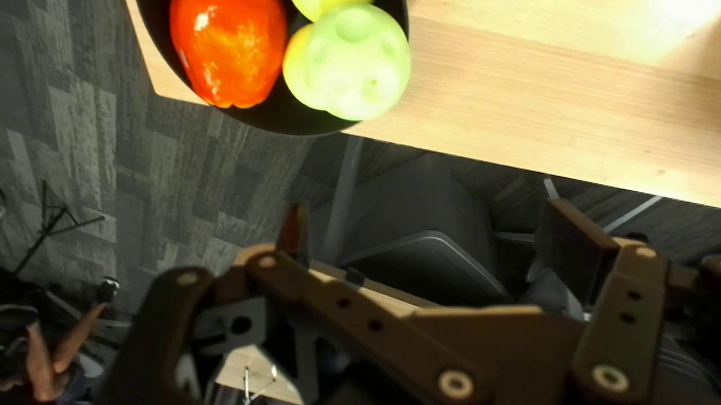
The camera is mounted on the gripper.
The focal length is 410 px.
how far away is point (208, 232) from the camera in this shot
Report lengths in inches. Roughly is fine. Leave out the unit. 73
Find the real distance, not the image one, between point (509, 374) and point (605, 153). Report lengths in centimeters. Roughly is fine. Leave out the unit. 32
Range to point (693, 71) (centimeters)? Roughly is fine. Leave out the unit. 28
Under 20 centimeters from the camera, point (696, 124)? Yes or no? No.
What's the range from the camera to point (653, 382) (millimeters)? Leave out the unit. 70
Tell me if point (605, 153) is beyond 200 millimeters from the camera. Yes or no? Yes.
